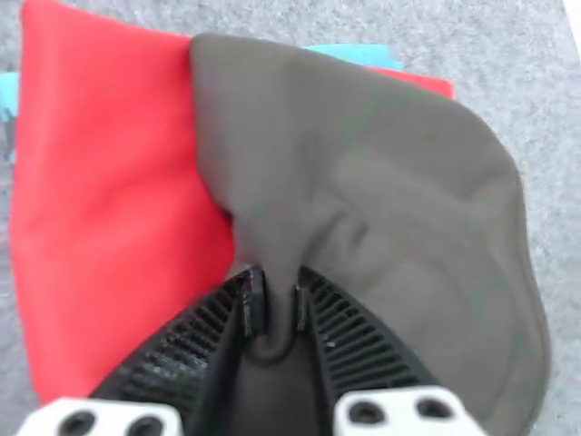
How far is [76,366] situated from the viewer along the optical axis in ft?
0.326

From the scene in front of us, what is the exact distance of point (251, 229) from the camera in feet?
0.447

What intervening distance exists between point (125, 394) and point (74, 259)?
4.0 cm

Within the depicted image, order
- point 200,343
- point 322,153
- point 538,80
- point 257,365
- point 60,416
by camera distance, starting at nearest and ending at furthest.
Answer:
1. point 60,416
2. point 200,343
3. point 257,365
4. point 322,153
5. point 538,80

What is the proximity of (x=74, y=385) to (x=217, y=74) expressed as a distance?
97 mm

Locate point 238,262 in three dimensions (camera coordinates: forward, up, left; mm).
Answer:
(142, -17, 15)

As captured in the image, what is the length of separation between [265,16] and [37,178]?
0.133 metres

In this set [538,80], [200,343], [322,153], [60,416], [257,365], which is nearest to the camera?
[60,416]

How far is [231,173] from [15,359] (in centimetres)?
8.3

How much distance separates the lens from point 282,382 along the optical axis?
0.442ft

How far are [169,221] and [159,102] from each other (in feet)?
0.122

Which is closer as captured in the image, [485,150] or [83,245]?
[83,245]

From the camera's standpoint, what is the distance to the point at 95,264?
0.108m

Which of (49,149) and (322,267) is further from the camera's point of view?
(322,267)

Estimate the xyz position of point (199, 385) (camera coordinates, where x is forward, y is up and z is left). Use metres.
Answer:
(0.084, -0.035, 0.017)

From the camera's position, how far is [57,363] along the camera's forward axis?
0.098 meters

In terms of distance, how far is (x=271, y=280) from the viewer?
0.138 meters

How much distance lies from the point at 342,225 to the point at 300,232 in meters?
0.020

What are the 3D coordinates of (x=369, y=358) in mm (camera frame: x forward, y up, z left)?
(92, -32, -20)

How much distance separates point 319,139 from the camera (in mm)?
152

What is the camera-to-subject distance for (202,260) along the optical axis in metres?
0.134

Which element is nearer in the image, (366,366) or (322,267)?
(366,366)

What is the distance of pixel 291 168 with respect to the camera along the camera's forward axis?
14.5cm
